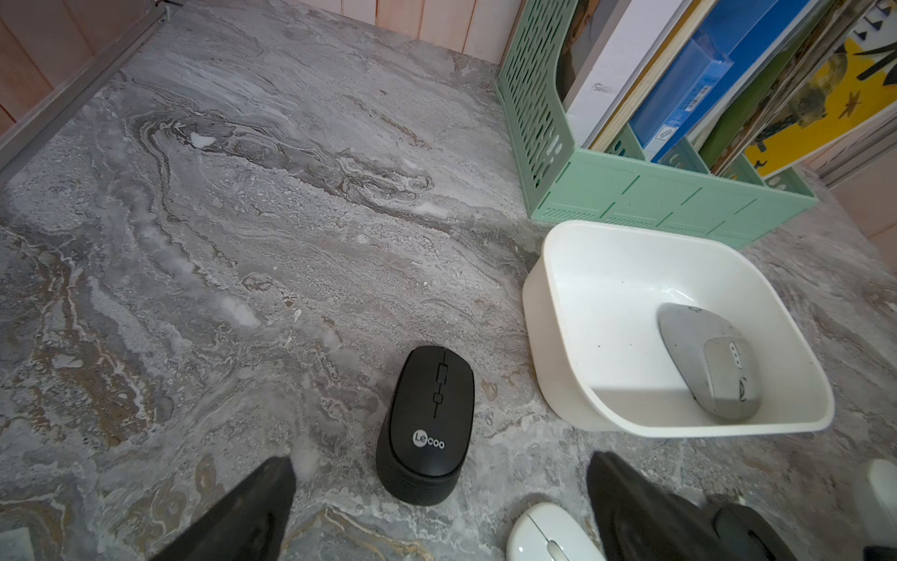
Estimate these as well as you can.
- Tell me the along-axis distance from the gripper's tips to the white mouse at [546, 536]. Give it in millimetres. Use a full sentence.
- The along-axis distance from the fingertips to the white mouse at [546, 536] works out to 48 mm.
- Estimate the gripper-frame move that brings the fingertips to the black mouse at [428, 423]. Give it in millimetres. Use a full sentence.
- The hand-frame displacement from the fingertips to the black mouse at [428, 423] is 8 mm to the left, 73 mm down and 78 mm forward.
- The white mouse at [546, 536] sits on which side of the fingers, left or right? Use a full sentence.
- To bring the tool in line with the white mouse at [546, 536], nudge it right.
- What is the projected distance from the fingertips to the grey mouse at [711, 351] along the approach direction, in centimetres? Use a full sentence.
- For the fingertips to be even with the grey mouse at [711, 351], the arm must advance 15.9 cm.
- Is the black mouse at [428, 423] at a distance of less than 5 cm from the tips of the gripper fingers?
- Nope.
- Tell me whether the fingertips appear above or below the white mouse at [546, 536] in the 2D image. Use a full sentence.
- The fingertips appear above the white mouse at [546, 536] in the 2D image.
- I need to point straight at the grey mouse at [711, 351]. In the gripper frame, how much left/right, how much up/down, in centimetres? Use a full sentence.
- In the tool frame, pointing the fingers straight at the grey mouse at [711, 351] calls for a shift of 23.8 cm to the right and 8.4 cm down.
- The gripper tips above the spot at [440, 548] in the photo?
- Yep.
